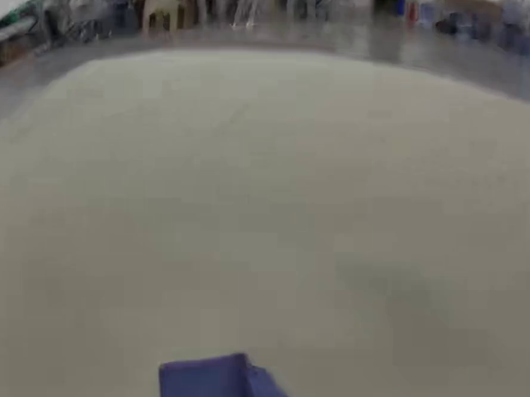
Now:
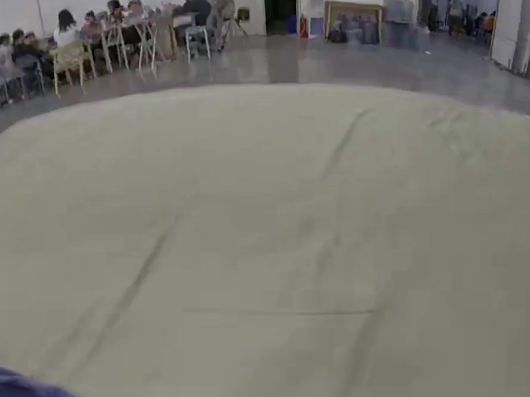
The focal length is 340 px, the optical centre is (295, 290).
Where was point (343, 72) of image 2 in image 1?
[448, 62]
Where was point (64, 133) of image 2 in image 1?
[141, 83]
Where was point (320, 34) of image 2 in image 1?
[429, 20]
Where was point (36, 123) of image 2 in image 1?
[109, 65]
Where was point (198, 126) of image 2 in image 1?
[339, 114]
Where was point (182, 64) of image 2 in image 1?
[281, 25]
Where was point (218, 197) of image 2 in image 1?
[400, 279]
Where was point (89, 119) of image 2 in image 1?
[176, 70]
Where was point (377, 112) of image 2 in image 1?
out of view
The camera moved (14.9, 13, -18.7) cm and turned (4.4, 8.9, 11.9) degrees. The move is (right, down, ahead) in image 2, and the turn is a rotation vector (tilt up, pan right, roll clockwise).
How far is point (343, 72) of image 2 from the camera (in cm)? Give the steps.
Same point in image 1: (448, 62)
Lens distortion: too large to triangulate
Depth by eye: about 338.4 cm
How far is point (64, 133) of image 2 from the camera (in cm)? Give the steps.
Same point in image 1: (141, 83)
Lens distortion: too large to triangulate
Depth by eye: about 75.2 cm
